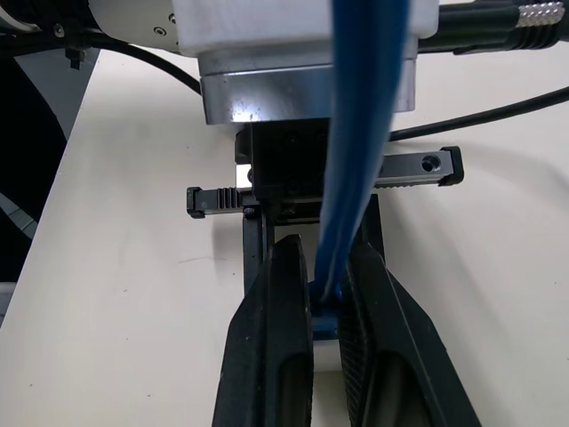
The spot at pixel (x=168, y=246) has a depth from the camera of 19.1 cm.
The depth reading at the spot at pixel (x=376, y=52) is 4.7 cm.
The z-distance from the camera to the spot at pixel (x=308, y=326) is 6.4 cm.
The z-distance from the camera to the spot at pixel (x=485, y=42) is 9.0 cm.
